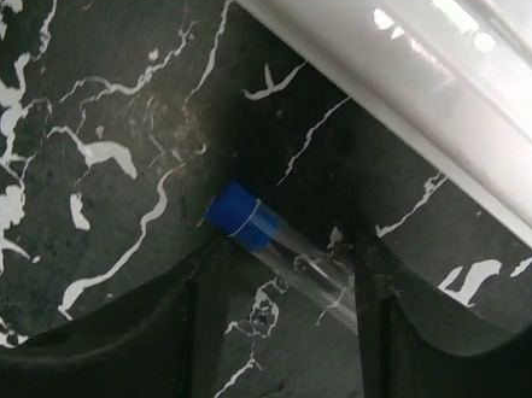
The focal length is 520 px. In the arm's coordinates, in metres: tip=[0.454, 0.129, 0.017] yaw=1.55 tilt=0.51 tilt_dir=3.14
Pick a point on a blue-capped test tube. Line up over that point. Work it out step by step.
Blue-capped test tube: at (240, 215)
Where the gripper would land: (290, 239)
Error right in the image ≈ -0.013 m
Error up in the image ≈ 0.010 m
Image right, in the arm's axes = (cos(yaw), sin(yaw)) = (cos(1.55), sin(1.55)) = (0.021, 1.000)
Image up, in the arm's axes = (-sin(yaw), cos(yaw)) = (-1.000, 0.021)
Move = error right * image right + error up * image up = -0.013 * (0.021, 1.000) + 0.010 * (-1.000, 0.021) = (-0.010, -0.013) m
New position = tip + move = (0.454, 0.129) + (-0.010, -0.013) = (0.444, 0.116) m
Length of the move = sqrt((-0.010)^2 + (-0.013)^2) = 0.016 m
Lined up already (within 0.02 m)? 0.016 < 0.02, so yes
